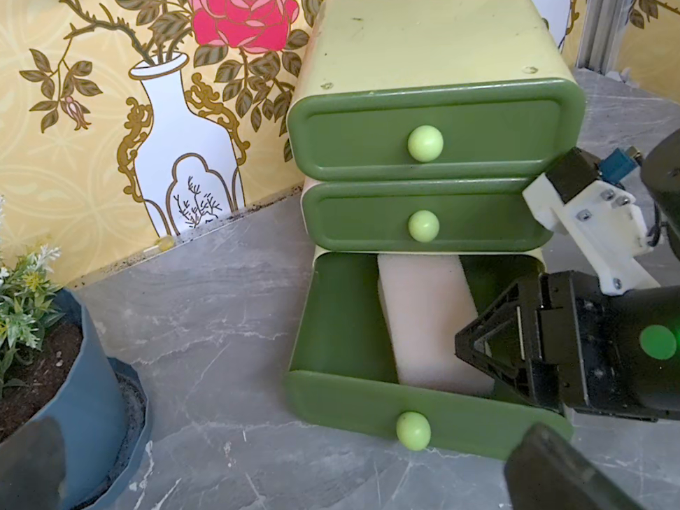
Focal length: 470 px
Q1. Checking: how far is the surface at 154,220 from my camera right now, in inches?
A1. 22.7 in

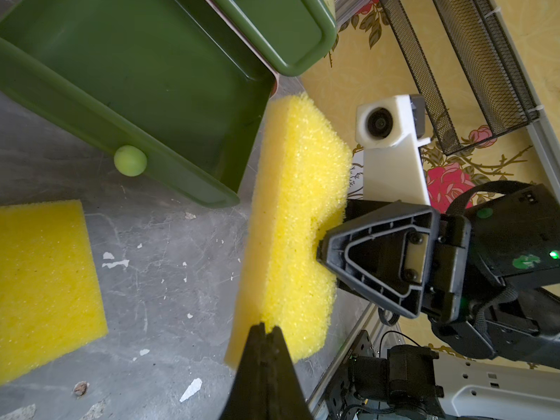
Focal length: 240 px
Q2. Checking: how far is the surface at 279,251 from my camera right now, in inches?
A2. 3.8 in

